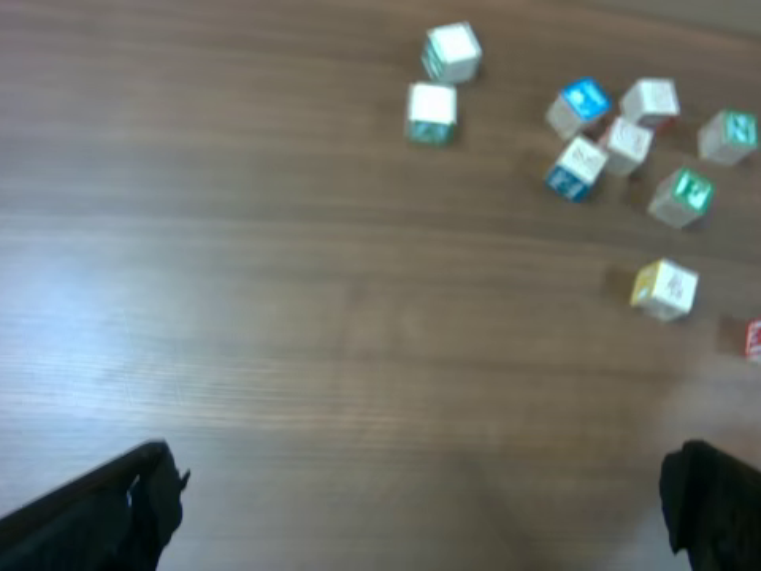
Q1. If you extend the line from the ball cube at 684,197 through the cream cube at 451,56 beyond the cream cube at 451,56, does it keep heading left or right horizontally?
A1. Left

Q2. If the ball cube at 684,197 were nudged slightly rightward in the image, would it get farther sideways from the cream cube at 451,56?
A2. Yes

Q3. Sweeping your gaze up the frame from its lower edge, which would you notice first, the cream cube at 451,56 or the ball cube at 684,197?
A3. The ball cube

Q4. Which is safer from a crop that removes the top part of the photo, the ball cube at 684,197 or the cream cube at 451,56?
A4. The ball cube

